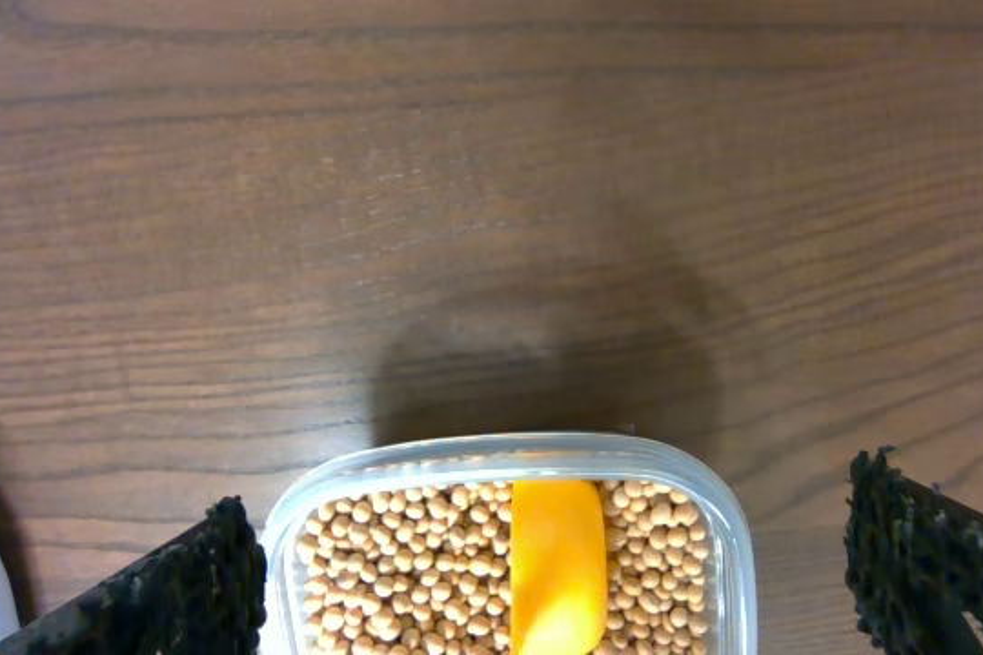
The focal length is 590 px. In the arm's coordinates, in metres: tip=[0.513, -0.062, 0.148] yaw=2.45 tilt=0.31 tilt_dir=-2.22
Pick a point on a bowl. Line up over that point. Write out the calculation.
Bowl: pixel (530, 455)
Going straight down, the gripper lands at: (537, 365)
Error right in the picture ~ -0.002 m
Error up in the picture ~ -0.015 m
Picture right, in the arm's axes = (cos(yaw), sin(yaw)) = (cos(2.45), sin(2.45)) = (-0.770, 0.638)
Picture up, in the arm's axes = (-sin(yaw), cos(yaw)) = (-0.638, -0.770)
Move = error right * picture right + error up * picture up = -0.002 * (-0.770, 0.638) + (-0.015) * (-0.638, -0.770) = (0.011, 0.010) m
Target = tip + move = (0.513, -0.062) + (0.011, 0.010) = (0.524, -0.052) m
Distance to move = sqrt(0.011**2 + 0.010**2) = 0.015 m
Lined up to begin with (within 0.02 m)? 0.015 < 0.02, so yes
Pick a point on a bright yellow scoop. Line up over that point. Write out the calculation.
Bright yellow scoop: pixel (559, 530)
Going straight down, the gripper lands at: (537, 365)
Error right in the picture ~ 0.008 m
Error up in the picture ~ -0.041 m
Picture right, in the arm's axes = (cos(yaw), sin(yaw)) = (cos(2.45), sin(2.45)) = (-0.770, 0.638)
Picture up, in the arm's axes = (-sin(yaw), cos(yaw)) = (-0.638, -0.770)
Move = error right * picture right + error up * picture up = 0.008 * (-0.770, 0.638) + (-0.041) * (-0.638, -0.770) = (0.020, 0.037) m
Target = tip + move = (0.513, -0.062) + (0.020, 0.037) = (0.533, -0.025) m
Distance to move = sqrt(0.020**2 + 0.037**2) = 0.042 m
Lined up to begin with (within 0.02 m)? 0.042 >= 0.02, so no
